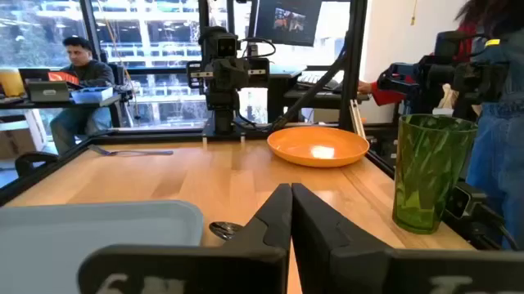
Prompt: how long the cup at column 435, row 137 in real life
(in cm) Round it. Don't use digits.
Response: Seventeen centimetres.

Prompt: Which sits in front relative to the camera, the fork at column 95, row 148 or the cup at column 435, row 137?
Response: The cup.

